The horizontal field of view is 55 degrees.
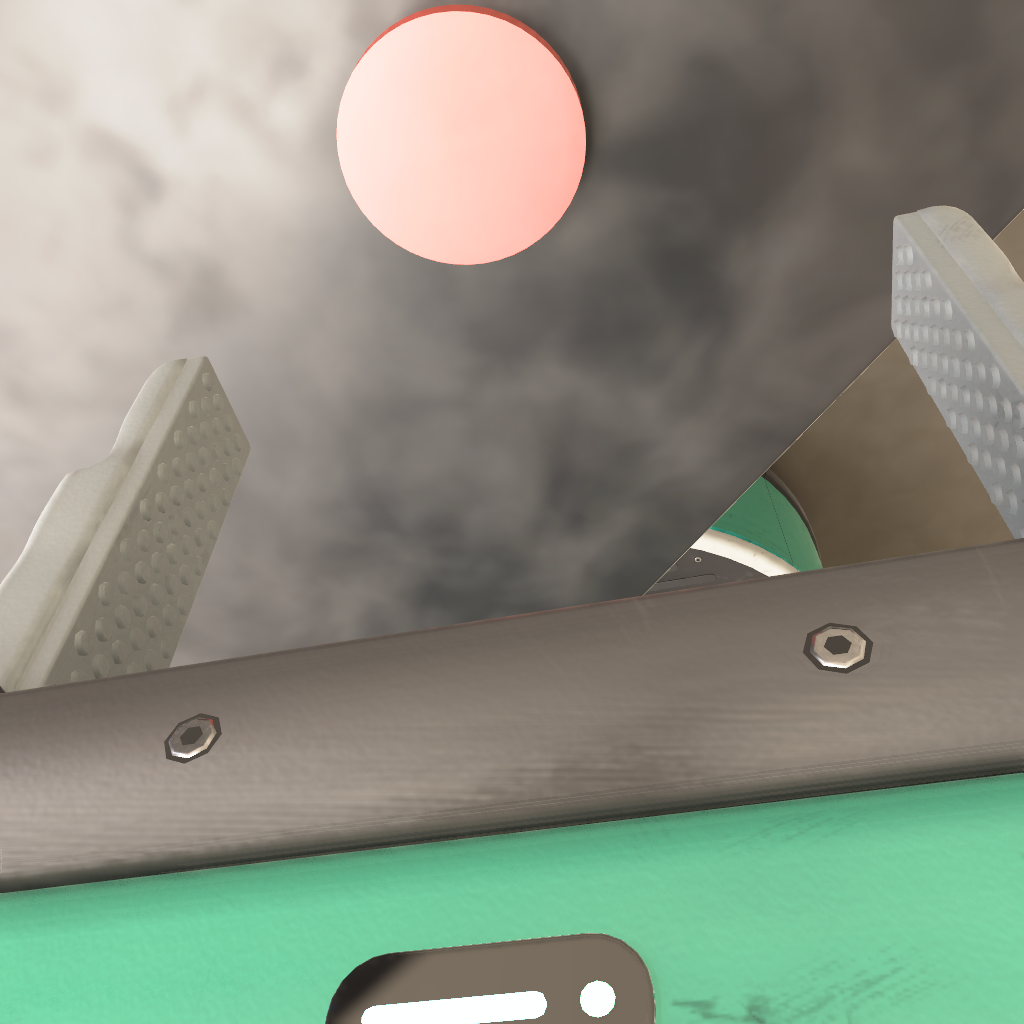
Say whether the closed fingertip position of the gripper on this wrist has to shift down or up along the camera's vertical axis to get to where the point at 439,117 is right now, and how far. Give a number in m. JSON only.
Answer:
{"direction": "up", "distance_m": 0.068}

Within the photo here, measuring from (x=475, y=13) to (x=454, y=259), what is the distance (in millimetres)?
60

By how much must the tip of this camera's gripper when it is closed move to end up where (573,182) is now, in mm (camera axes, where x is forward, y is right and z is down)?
(88, 10, -56)

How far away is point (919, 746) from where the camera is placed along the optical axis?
6.4 centimetres

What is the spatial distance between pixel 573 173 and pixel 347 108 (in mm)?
58

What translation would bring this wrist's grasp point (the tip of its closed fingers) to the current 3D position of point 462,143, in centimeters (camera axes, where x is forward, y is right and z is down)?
(8.1, -1.8, -6.3)

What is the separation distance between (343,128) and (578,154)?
0.058 meters

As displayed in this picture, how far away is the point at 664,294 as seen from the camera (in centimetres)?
27.7

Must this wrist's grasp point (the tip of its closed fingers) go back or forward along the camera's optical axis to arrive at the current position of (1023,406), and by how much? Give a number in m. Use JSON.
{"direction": "back", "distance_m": 0.053}

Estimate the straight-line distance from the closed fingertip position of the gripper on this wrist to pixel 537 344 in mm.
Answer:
126

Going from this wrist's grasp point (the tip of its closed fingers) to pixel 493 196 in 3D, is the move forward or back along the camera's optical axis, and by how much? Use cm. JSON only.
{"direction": "forward", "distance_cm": 8.9}

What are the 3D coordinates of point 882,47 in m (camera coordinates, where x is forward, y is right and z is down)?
(0.237, 0.089, -0.112)

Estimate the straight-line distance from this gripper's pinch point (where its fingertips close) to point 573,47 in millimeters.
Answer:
113

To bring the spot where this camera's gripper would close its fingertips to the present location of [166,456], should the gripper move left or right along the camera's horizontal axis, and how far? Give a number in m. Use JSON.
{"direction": "left", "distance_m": 0.056}

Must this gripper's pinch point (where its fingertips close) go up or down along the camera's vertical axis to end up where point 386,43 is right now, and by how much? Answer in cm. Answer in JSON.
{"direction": "up", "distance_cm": 8.1}

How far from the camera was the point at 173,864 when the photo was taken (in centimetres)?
7.1

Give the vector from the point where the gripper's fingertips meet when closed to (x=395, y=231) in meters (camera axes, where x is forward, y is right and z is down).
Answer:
(0.095, -0.036, -0.045)

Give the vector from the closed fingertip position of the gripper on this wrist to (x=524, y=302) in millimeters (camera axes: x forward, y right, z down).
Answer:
(116, -2, -31)

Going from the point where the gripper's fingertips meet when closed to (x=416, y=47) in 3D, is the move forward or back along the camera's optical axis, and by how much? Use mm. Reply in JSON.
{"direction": "forward", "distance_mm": 67}

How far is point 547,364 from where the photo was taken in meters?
0.291
